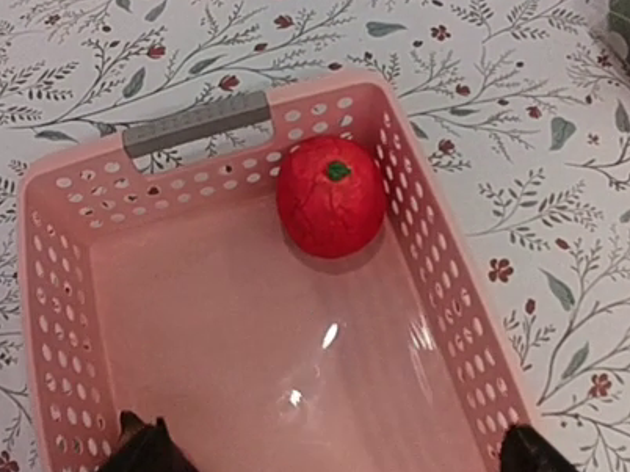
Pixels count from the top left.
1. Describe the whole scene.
A pink plastic basket with perforated sides and a grey handle sits on a white surface patterned with leafy branches and small red flowers. A round red object with a green top, resembling a tomato, lies in one corner of the basket. Dark parts of a gripper show at the bottom left and bottom right edges.
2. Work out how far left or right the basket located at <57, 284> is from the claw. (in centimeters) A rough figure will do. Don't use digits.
Left fifteen centimetres
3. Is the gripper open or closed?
It looks open.
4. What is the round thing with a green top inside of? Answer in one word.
Basket
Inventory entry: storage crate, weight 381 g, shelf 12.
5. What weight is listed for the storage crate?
The listed weight is 381 g.
